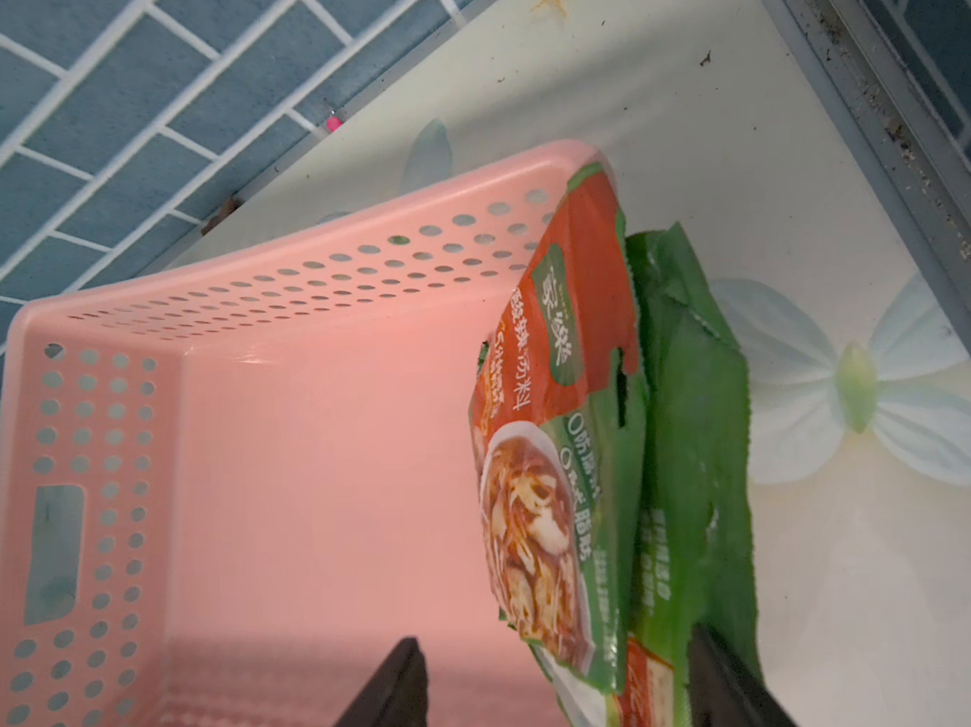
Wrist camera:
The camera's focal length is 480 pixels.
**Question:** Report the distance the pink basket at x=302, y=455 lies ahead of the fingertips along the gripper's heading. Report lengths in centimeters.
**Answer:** 17.2cm

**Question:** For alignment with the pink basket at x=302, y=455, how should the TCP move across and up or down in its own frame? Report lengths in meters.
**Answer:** Left 0.147m / down 0.076m

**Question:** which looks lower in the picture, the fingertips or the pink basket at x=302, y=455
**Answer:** The fingertips

